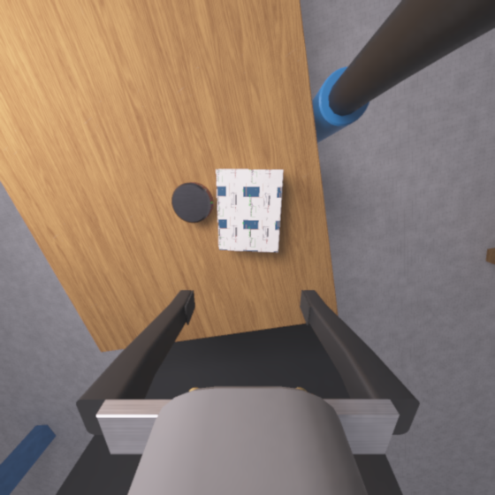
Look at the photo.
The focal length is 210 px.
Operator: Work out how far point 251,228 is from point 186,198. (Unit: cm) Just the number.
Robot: 15.1
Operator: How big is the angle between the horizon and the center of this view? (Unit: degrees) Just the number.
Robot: 70
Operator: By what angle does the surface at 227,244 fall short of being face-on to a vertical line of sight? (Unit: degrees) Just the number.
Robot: 0
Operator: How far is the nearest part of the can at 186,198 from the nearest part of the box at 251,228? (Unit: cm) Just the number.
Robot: 2.2
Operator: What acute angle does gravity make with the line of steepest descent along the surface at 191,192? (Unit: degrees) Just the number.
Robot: 90
